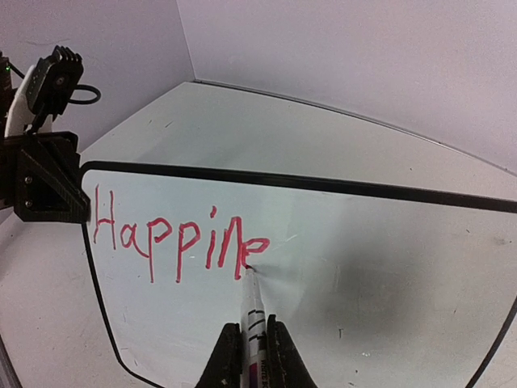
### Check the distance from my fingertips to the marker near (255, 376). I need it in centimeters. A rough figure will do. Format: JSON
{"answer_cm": 3}

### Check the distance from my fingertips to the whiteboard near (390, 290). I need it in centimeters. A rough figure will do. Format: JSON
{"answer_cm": 7}

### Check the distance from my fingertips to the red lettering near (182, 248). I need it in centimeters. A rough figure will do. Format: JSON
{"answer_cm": 8}

